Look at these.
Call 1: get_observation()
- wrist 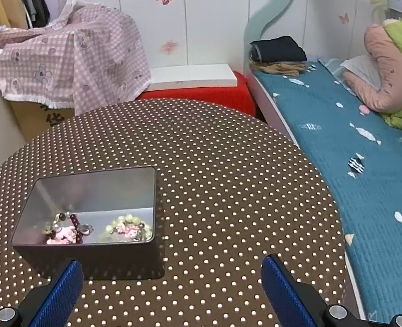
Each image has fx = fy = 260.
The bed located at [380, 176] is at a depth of 76.9 cm.
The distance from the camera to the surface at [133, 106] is 51.1 cm.
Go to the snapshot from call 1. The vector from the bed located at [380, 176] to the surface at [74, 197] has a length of 94.6 cm.
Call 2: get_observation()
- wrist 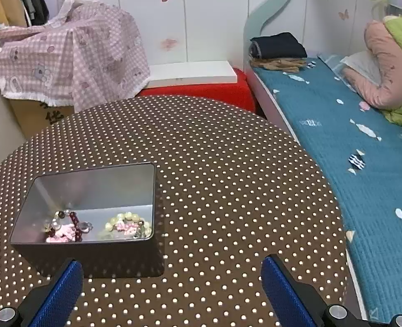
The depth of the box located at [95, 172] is 25.6 cm.
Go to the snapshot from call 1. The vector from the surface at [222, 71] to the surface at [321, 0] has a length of 89.4 cm.
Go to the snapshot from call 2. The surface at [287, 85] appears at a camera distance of 125.0 cm.
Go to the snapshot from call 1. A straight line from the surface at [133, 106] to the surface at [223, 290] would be 40.9 cm long.
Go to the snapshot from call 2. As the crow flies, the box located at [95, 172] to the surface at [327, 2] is 184.9 cm.
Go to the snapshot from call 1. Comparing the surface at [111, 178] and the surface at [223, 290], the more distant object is the surface at [111, 178].
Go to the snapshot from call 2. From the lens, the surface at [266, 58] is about 138.6 cm away.
